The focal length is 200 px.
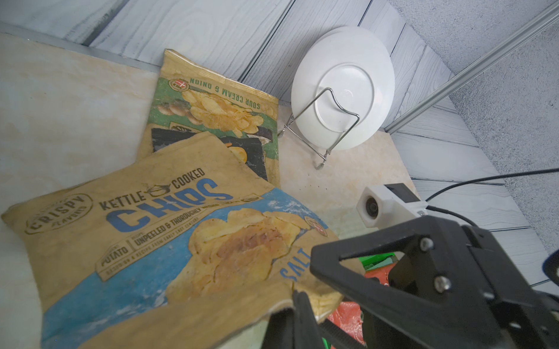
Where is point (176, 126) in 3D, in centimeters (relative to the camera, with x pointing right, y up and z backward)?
(-14.8, 6.4, -29.4)

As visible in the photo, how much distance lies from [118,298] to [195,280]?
0.151ft

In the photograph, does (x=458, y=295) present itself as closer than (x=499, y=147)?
Yes

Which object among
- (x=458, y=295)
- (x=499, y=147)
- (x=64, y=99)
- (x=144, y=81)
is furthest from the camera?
(x=499, y=147)

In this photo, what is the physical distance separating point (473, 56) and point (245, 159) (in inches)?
28.65

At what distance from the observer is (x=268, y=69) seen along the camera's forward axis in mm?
417

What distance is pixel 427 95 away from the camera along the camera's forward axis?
680 millimetres

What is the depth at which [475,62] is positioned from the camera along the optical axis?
59.2 cm

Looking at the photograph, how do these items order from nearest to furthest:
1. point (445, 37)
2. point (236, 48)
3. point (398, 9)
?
point (236, 48) → point (398, 9) → point (445, 37)

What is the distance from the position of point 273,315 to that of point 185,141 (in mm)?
263

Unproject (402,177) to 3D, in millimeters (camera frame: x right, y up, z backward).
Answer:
(433, -10, -685)

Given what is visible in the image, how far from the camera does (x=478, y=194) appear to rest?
62.4 centimetres

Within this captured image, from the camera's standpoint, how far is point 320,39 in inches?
14.07

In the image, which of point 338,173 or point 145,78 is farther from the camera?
point 338,173

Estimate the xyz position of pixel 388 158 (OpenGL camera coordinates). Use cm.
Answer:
(38.0, 5.0, -68.4)

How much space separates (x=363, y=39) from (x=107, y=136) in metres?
0.40

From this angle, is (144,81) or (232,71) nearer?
(144,81)

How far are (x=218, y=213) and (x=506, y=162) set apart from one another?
32.66 inches

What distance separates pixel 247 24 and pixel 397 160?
0.65 metres

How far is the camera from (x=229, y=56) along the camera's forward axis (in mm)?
371

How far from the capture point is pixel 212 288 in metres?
0.12

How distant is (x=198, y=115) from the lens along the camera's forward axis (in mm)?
318

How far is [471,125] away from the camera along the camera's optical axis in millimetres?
629
